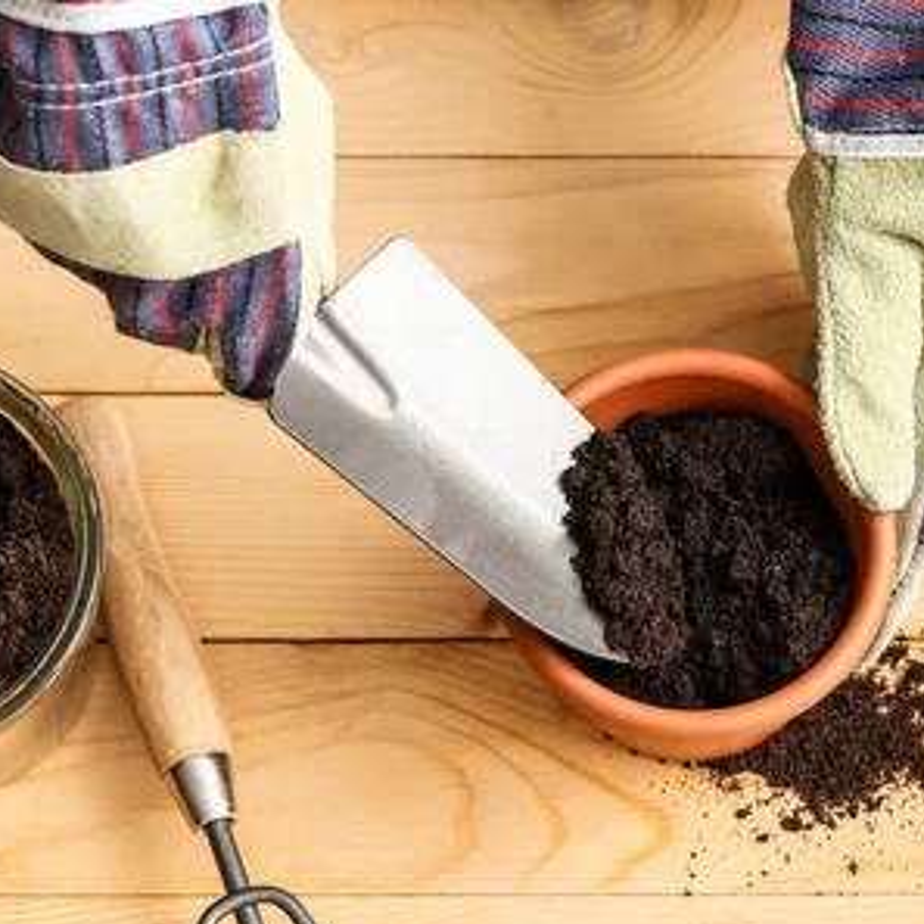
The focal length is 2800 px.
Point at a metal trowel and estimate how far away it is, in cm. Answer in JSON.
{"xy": [446, 434], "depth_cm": 87.2}
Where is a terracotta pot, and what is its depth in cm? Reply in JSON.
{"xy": [863, 533], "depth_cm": 91.8}
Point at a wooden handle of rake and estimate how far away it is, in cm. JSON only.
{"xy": [147, 602], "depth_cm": 93.9}
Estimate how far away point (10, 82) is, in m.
0.766
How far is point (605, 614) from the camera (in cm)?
88.8
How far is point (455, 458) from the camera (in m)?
0.874
